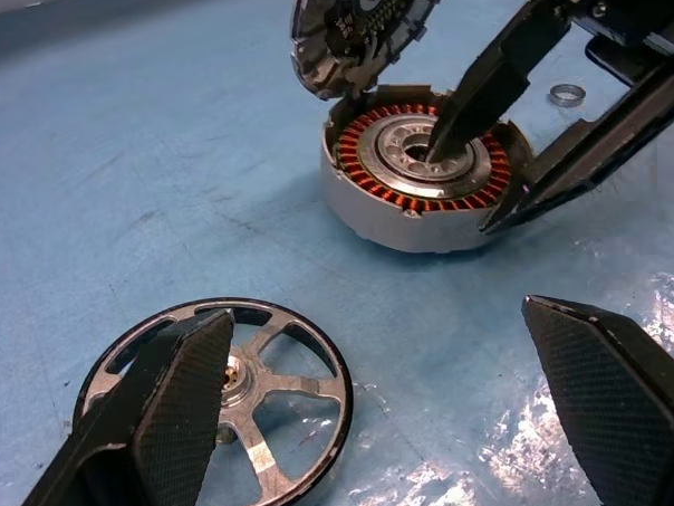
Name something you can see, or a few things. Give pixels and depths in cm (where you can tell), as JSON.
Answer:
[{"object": "little metal ring", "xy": [566, 94]}, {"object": "shiny silver wheel", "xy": [271, 378], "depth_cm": 15.8}, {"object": "dark toothed disc", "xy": [357, 27], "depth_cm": 17.8}]

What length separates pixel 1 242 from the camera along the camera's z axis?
226mm

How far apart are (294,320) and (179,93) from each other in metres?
0.234

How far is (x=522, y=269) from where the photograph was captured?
0.200 m

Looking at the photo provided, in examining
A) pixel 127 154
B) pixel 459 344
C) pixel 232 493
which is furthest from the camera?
pixel 127 154

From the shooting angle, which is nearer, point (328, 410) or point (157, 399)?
point (157, 399)

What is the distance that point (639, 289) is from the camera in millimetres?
194

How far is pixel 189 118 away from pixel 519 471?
0.930 ft

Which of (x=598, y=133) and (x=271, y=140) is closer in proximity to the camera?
(x=598, y=133)

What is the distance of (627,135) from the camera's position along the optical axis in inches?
5.74

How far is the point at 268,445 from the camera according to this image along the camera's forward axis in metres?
0.152

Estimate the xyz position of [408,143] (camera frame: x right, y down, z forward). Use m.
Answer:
(0.034, -0.052, 0.211)

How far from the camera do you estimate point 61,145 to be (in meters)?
0.283

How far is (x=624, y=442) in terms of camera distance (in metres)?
0.070

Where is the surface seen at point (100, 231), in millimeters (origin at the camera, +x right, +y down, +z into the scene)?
(-126, -11, 234)

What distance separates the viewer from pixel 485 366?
0.563 ft

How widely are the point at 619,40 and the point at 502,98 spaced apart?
1.78 inches

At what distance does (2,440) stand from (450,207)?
0.636ft
